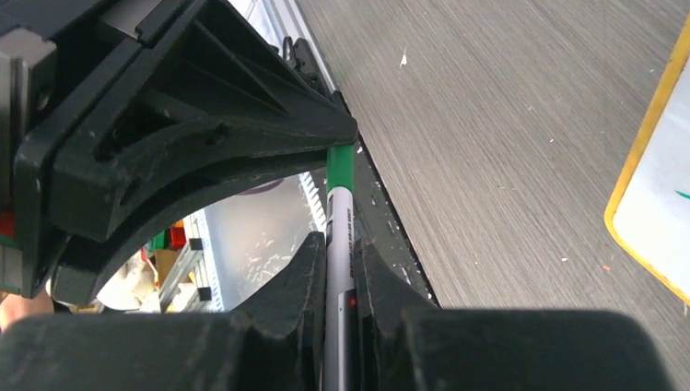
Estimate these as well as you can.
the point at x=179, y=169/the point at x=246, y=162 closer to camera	the point at x=179, y=169
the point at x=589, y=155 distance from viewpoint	297 millimeters
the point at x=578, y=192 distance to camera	302 millimeters
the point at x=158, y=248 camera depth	2630 millimeters
